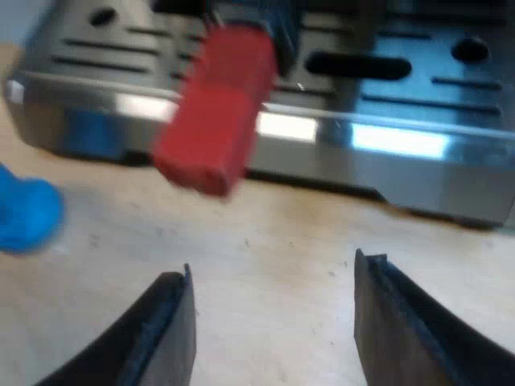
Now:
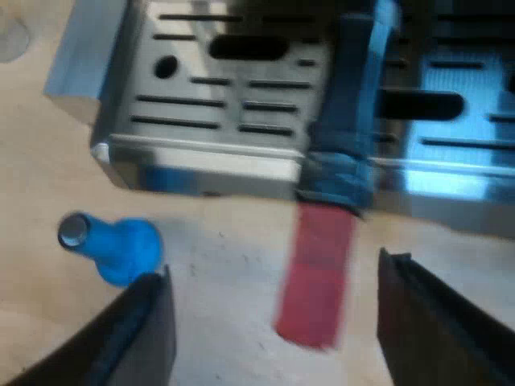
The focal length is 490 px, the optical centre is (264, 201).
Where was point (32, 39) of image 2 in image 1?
out of view
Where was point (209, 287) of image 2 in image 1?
[112, 260]
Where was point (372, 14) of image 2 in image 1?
out of view
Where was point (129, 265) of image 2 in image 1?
[18, 222]
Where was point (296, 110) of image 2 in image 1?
hidden
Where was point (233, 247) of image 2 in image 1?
[148, 219]
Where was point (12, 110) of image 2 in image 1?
out of view
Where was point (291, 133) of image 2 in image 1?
hidden
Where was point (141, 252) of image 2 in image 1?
[36, 210]
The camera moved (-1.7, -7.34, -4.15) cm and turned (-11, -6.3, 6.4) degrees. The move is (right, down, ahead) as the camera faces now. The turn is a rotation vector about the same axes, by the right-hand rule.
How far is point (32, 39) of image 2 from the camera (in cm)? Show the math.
Same point in image 1: out of view, so can't triangulate
Depth by eye ≈ 47.3 cm
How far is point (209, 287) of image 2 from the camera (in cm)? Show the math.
Same point in image 1: (112, 260)
Lens distortion: small
Corrected for the turn = (112, 260) rotated by (11, 6.3, -6.4) degrees = (172, 178)
Parallax in y = 178 - 287 = -109 px
Pixels from centre = 178 - 201 = -23 px
Depth = (focal length · move down - pixels from centre · move ahead) / parallax = (490 · (-7.34) - (-23) · (-4.15)) / (-109) = (-3596.6 - 95.45) / (-109) = -3692.05 / (-109) = 33.9 cm
